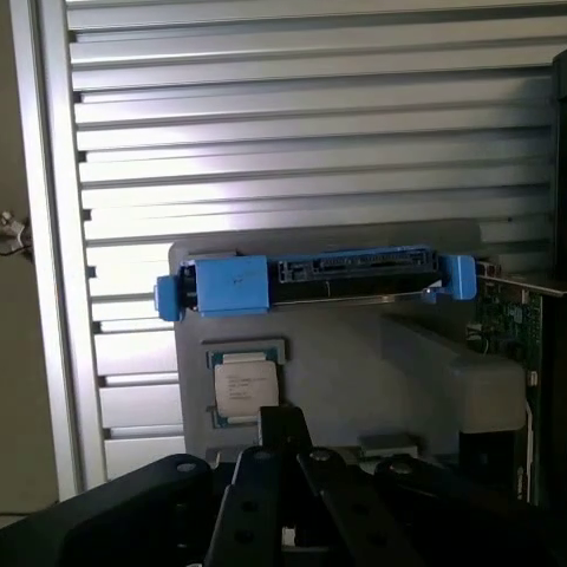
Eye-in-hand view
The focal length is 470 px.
Need depth of the cpu from the camera.
Answer: around 308 millimetres
Could a parallel gripper set to 20 millimetres close around the cpu? Write 1 for yes and 0 for no.
Answer: 0
